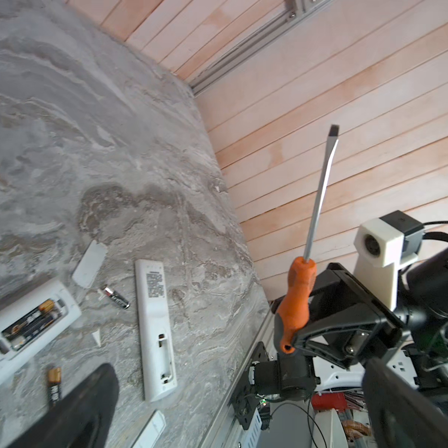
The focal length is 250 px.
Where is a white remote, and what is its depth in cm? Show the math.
Position in the image: (155, 333)
Edges: (140, 331), (170, 328)
Size in pixels = √((170 − 140)² + (331 − 328)²) = 30 px
True size ≈ 4.4 cm
Distance = focal length × true size / size in pixels = 250 × 4.4 / 30 = 36.7 cm
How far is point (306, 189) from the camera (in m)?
0.79
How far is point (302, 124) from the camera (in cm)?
76.6
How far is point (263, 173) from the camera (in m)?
0.83
